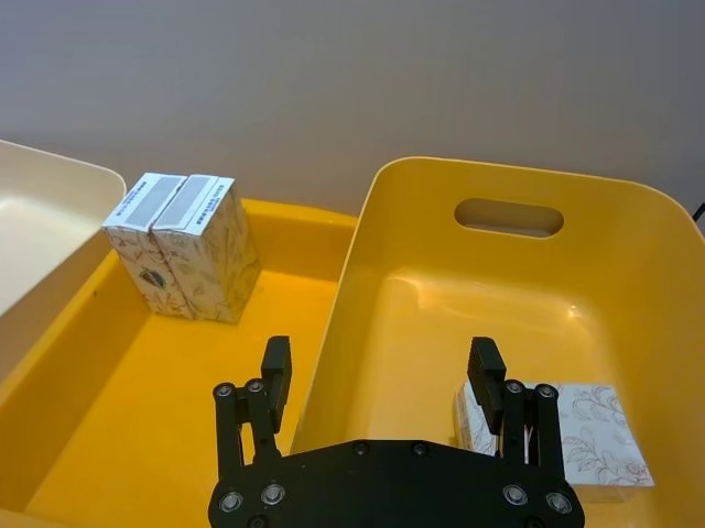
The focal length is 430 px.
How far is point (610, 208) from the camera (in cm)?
30.4
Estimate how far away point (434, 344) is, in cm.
34.0
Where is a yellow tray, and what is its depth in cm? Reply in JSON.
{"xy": [108, 418], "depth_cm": 29.4}
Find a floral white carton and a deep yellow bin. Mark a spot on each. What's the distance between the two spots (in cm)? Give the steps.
Floral white carton: pixel (202, 231), depth ≈ 27.3 cm
Deep yellow bin: pixel (590, 301), depth ≈ 34.9 cm
Gap in the image plane ≈ 29.3 cm
Depth gap = 34.9 − 27.3 = 7.6 cm
Straight-line distance = √(gap in the image plane² + depth gap²) = √(29.3² + 7.6²) = 30.3 cm
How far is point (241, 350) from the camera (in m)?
0.333
